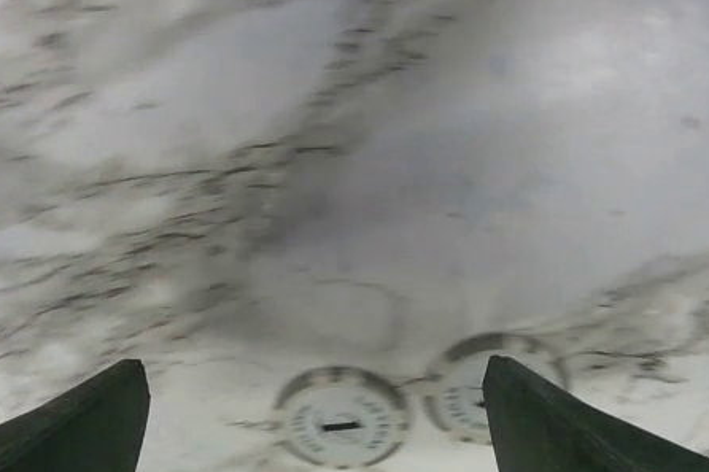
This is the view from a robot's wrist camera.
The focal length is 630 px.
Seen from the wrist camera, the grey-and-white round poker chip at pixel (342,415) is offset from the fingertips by 0.7 centimetres right.
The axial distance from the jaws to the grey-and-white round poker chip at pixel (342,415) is 1.0 centimetres.
